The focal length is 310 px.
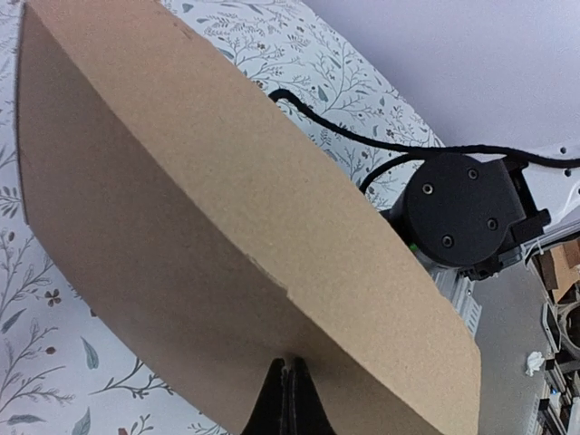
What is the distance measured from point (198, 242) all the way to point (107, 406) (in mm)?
203

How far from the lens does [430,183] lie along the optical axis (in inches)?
5.39

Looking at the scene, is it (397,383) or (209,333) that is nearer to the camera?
(397,383)

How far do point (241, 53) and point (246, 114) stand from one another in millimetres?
354

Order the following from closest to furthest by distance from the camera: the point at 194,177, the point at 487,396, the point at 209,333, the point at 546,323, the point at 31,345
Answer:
the point at 194,177 → the point at 209,333 → the point at 31,345 → the point at 487,396 → the point at 546,323

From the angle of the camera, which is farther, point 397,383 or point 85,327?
point 85,327

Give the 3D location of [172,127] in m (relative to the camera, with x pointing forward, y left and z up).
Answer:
(0.080, 0.032, 0.024)

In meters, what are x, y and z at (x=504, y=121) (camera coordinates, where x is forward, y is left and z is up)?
(0.514, -0.451, 0.189)

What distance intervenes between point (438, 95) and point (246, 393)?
64.8 cm

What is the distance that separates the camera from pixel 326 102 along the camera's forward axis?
17.04 inches

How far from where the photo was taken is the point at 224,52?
37.8 centimetres

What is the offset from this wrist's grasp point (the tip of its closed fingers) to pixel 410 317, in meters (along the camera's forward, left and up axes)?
(0.009, -0.044, 0.015)

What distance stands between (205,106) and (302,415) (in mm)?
91

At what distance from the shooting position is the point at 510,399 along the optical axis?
15.71 inches

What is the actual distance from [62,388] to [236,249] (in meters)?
0.219

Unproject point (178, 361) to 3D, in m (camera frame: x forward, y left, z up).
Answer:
(0.152, 0.060, -0.083)

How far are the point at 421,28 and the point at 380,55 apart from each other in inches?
4.50

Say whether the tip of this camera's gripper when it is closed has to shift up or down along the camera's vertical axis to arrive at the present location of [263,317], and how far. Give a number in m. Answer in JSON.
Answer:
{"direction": "up", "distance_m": 0.022}

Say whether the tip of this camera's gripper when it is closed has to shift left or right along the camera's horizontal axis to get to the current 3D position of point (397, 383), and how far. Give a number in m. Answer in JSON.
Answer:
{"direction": "right", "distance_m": 0.035}

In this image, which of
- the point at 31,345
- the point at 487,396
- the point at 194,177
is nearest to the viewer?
the point at 194,177

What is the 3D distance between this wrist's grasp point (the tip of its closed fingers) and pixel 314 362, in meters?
0.011

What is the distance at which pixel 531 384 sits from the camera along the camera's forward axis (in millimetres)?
450

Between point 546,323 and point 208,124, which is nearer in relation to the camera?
point 208,124

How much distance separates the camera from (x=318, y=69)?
46.2 centimetres

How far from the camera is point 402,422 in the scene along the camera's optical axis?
0.294ft

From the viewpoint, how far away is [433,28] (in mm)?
490

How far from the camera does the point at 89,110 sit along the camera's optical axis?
0.077m
